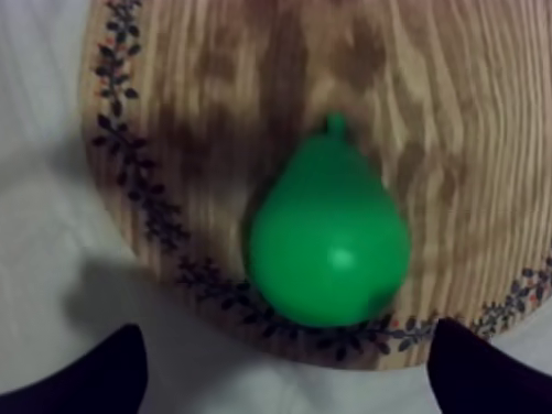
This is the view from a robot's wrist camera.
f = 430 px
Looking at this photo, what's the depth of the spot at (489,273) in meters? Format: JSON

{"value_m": 0.212}

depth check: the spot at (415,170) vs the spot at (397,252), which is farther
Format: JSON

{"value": "spot at (415,170)"}

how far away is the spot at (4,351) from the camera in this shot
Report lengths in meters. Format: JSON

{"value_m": 0.248}

